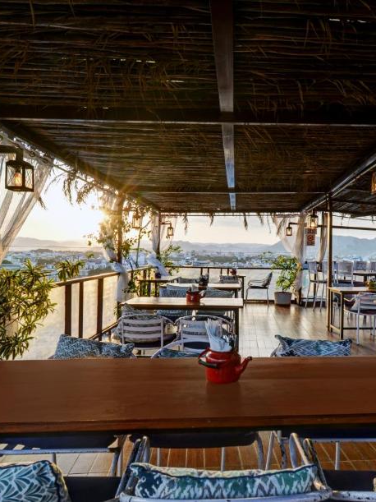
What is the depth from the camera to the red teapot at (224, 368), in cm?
183.8
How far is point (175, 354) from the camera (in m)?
2.650
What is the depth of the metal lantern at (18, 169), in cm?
342.8
